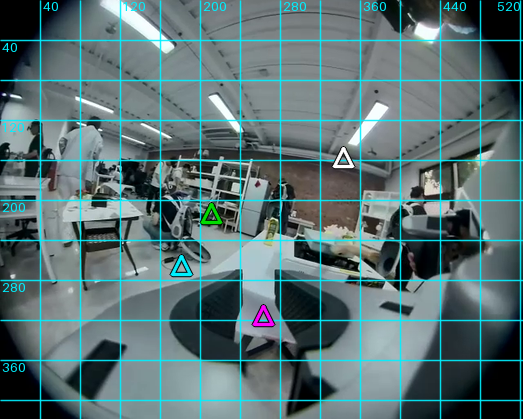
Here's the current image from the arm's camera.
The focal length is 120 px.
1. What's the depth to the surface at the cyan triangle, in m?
approximately 1.37 m
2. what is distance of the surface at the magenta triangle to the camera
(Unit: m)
approximately 0.26 m
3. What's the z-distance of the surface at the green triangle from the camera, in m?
approximately 3.40 m
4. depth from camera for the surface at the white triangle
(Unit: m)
approximately 2.92 m
